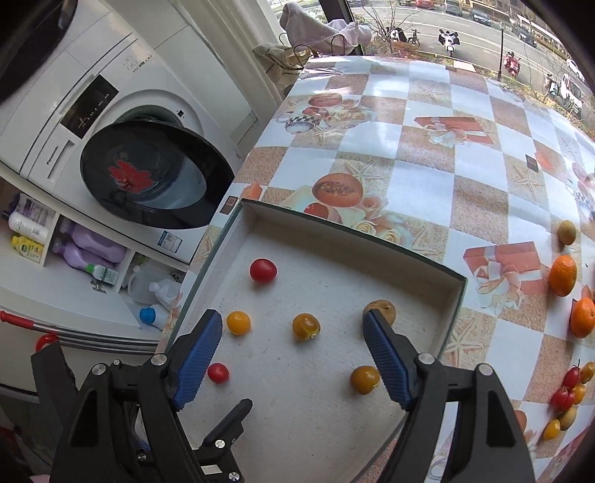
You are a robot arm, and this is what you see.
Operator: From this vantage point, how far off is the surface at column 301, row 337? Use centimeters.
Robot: Roughly 16.8 cm.
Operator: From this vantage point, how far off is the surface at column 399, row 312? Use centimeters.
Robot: Roughly 16.2 cm.
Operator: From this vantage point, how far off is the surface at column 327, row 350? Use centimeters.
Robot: Roughly 17.2 cm.
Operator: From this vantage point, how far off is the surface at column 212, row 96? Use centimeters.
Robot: Roughly 89.6 cm.
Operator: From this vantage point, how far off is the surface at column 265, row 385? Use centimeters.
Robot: Roughly 17.8 cm.
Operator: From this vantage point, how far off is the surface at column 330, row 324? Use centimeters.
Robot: Roughly 17.9 cm.
